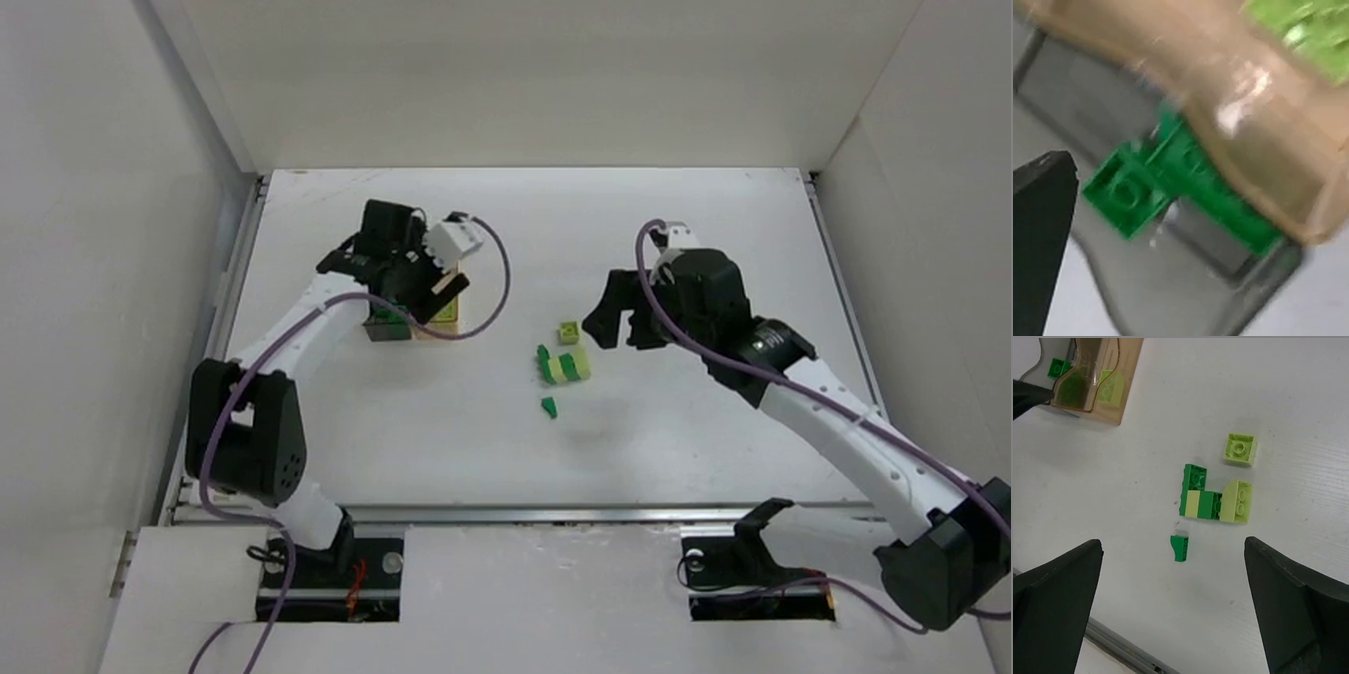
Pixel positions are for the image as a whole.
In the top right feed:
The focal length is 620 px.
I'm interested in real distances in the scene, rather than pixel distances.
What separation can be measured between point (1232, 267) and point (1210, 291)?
0.58 inches

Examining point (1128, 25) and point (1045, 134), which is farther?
point (1045, 134)

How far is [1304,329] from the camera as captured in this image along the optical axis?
0.287 meters

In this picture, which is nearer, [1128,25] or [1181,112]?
[1181,112]

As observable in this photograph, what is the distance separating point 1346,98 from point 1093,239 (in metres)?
0.122

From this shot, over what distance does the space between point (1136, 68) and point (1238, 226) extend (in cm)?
8.2

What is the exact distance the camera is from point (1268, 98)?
0.256 meters

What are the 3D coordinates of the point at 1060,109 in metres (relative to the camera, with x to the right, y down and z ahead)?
(-0.057, -0.029, 0.301)

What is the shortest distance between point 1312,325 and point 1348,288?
27 mm

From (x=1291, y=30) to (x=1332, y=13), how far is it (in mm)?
17

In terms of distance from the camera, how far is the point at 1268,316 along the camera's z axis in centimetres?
29.2

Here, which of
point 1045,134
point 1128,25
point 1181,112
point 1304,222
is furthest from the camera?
point 1045,134

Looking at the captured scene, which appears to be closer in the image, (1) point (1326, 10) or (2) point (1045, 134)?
(1) point (1326, 10)

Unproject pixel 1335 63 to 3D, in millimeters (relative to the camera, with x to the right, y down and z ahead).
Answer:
(57, -38, 220)

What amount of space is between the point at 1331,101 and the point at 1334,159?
2.5cm

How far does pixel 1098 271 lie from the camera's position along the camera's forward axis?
0.851 feet

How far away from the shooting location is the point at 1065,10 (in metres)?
0.235

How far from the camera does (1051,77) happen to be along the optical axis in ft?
0.976

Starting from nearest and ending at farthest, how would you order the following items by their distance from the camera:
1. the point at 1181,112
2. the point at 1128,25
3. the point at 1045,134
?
the point at 1181,112 < the point at 1128,25 < the point at 1045,134

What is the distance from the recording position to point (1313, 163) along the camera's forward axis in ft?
0.844

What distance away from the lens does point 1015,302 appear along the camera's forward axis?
0.395 ft

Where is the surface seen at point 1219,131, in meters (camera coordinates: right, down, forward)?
(0.015, -0.014, 0.231)

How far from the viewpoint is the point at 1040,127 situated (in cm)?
30.6
